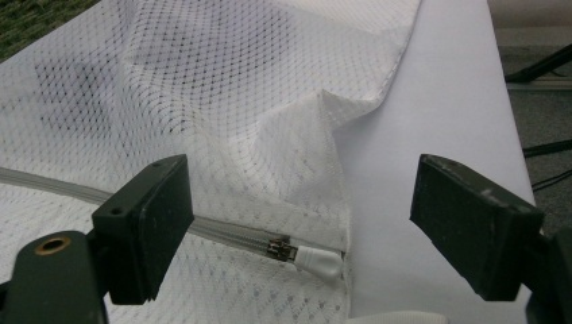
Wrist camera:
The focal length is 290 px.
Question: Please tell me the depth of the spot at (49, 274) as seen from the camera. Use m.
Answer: 0.05 m.

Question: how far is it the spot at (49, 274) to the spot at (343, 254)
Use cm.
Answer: 11 cm.

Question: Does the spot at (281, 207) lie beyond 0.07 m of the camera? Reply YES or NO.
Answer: YES.

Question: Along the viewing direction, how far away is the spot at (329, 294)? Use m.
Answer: 0.13 m.

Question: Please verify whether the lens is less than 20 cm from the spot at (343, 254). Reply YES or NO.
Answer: YES.

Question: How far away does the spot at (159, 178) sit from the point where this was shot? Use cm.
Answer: 8 cm.

